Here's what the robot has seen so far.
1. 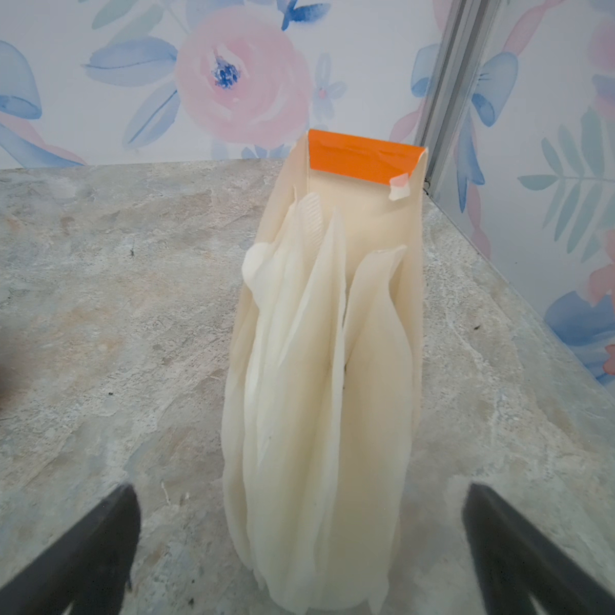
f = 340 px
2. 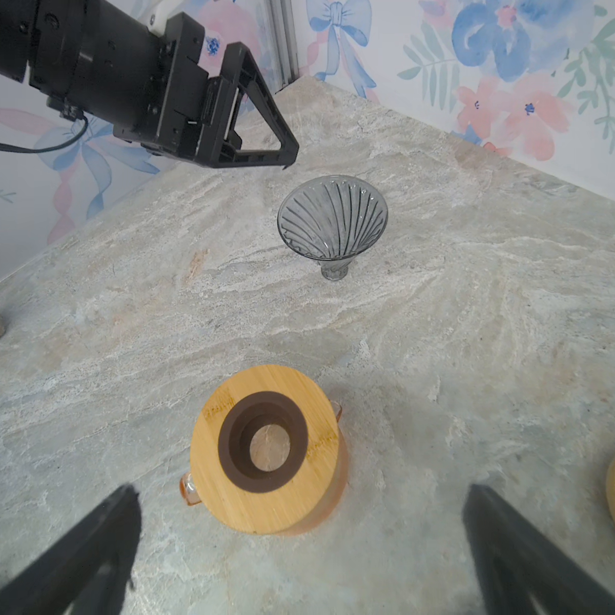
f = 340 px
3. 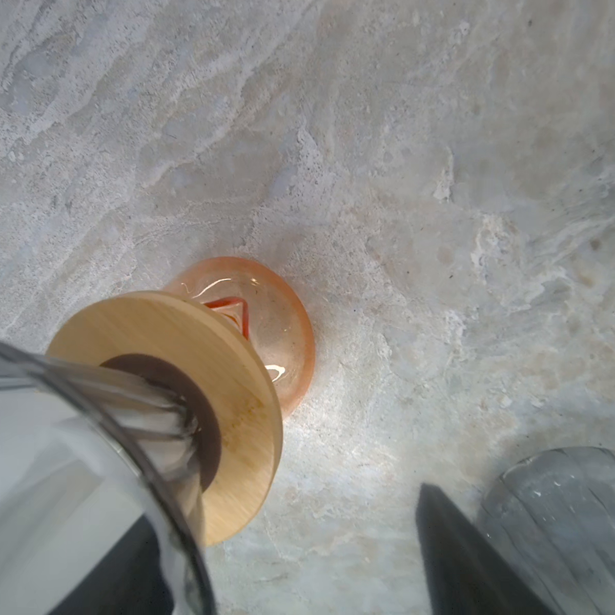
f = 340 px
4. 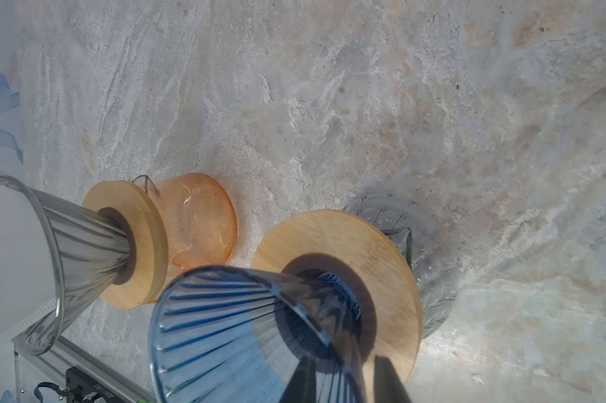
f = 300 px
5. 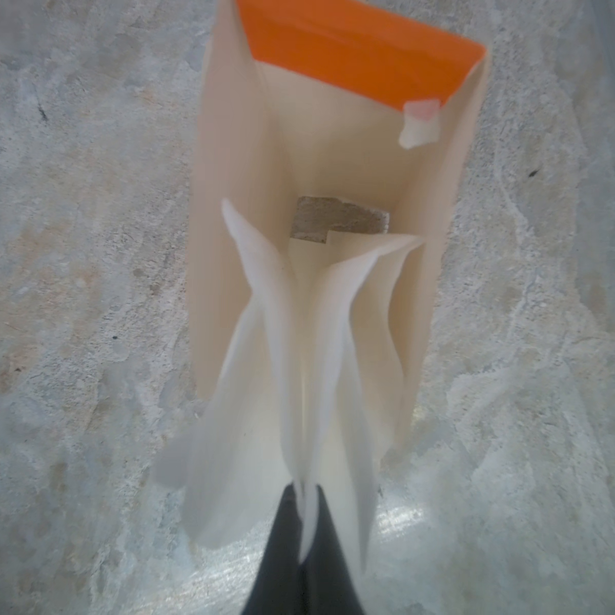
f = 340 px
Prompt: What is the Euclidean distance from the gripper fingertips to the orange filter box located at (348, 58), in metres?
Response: 0.103 metres

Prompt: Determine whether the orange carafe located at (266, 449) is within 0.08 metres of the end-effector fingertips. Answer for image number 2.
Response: No

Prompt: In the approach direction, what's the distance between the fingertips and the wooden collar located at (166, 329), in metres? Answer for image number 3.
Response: 0.044 metres

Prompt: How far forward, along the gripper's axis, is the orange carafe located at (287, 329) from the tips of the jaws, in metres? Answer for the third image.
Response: 0.121 metres

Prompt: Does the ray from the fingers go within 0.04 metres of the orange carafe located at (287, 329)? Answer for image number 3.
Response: Yes

